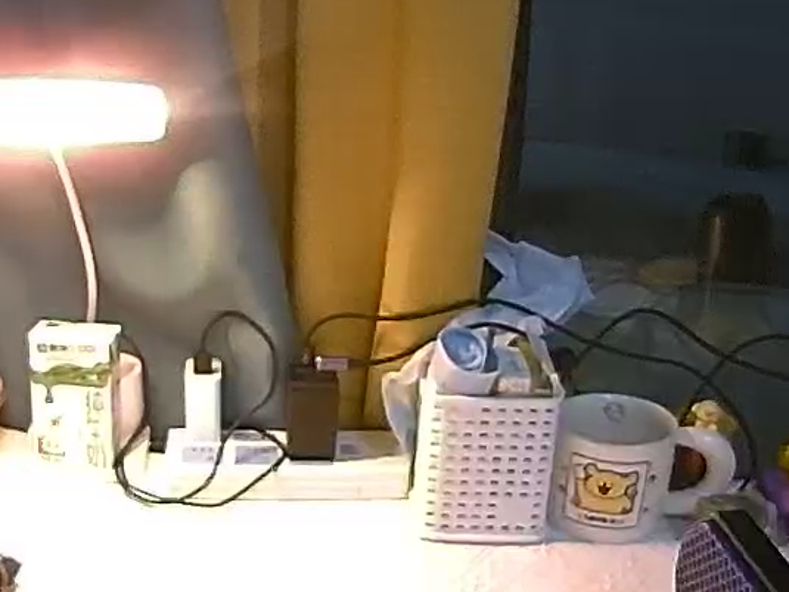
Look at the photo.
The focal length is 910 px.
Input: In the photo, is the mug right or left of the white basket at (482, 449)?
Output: right
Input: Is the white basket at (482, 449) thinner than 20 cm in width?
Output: yes
